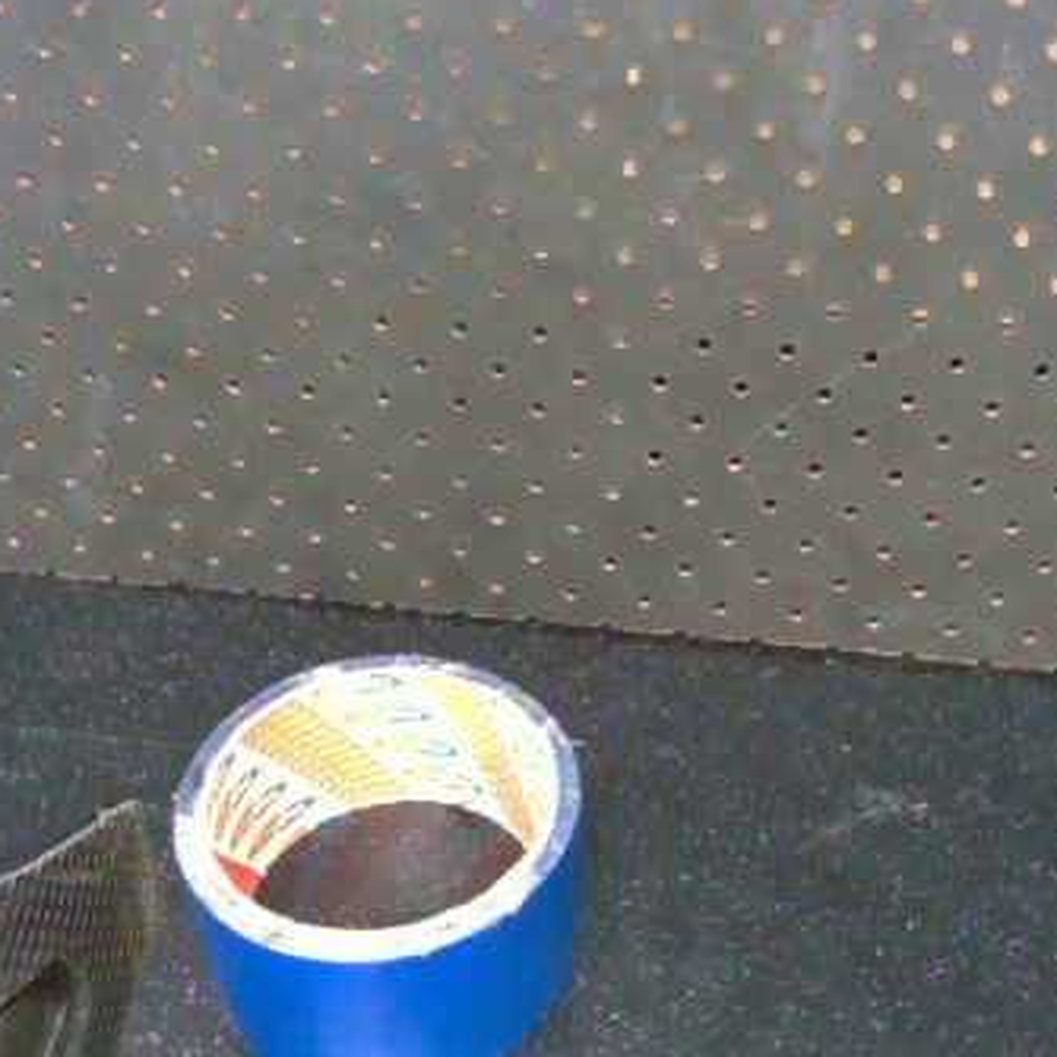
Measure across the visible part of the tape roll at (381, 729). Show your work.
Actual size ≈ 8.5 cm
Opposite edges: (178, 856), (577, 856)
Apparent size = 577 - 178 = 399 px
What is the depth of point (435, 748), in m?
0.28
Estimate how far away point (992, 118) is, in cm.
28.3
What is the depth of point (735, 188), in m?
0.30
